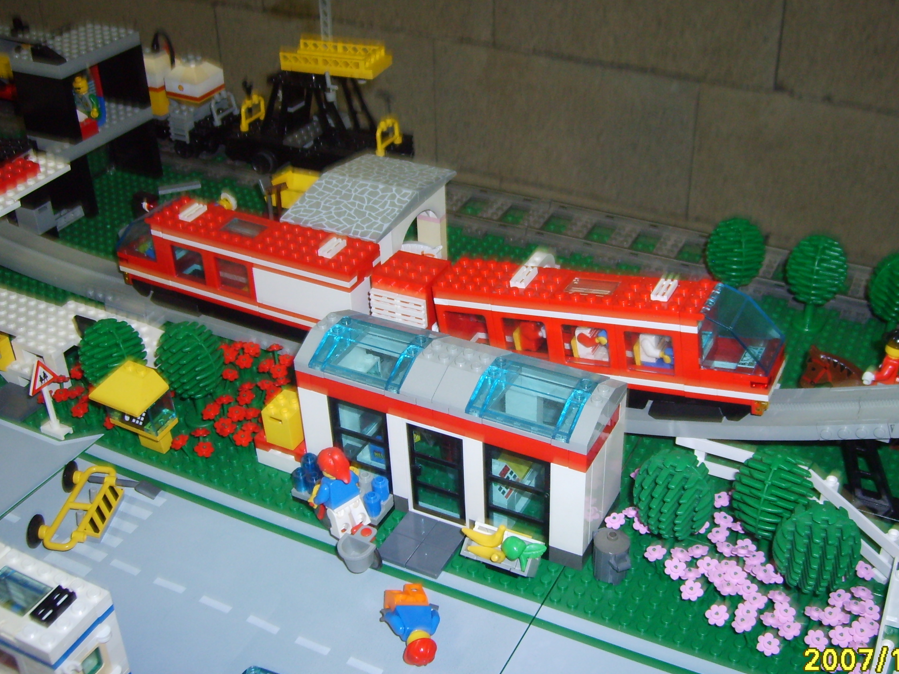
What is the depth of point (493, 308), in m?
0.547
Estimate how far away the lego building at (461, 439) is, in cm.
49.2
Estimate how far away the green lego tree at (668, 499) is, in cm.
45.6
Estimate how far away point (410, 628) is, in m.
0.430
